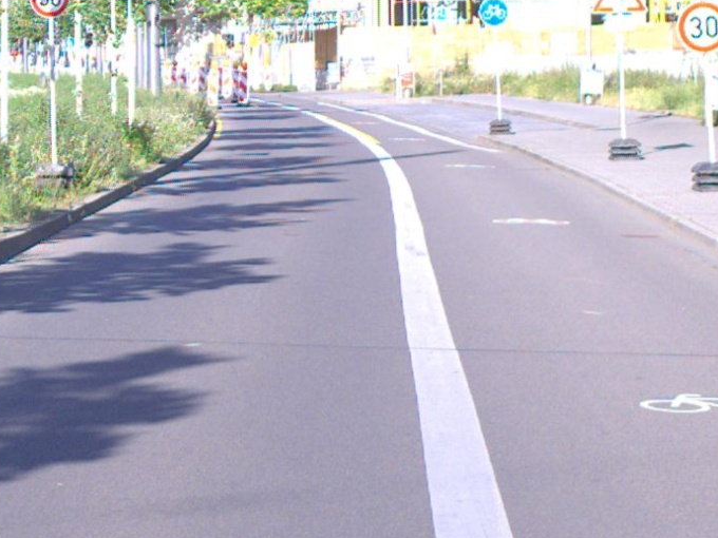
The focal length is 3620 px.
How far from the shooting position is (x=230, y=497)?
12.9 meters

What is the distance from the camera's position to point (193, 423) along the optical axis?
1521 centimetres

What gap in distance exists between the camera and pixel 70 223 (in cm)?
3038

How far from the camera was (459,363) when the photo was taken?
18629 millimetres

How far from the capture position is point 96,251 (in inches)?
1095

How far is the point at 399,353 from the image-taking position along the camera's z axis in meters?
19.1

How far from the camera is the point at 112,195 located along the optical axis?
117 ft

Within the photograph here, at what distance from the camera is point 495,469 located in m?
13.8

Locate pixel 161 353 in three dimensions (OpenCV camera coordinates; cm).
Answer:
(-102, 44, 1862)

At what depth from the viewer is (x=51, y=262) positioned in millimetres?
26139
